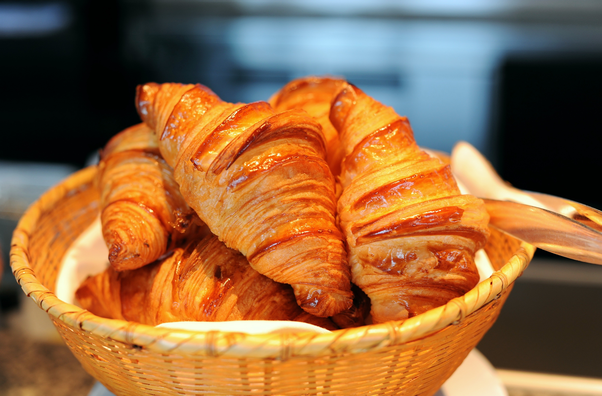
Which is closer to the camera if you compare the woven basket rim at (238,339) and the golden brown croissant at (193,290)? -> woven basket rim
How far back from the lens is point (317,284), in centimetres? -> 36.9
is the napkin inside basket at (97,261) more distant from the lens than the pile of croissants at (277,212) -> yep
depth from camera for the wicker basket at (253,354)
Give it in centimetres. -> 31.4
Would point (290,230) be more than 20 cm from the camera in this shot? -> yep
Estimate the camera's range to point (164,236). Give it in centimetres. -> 40.5
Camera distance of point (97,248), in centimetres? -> 45.9
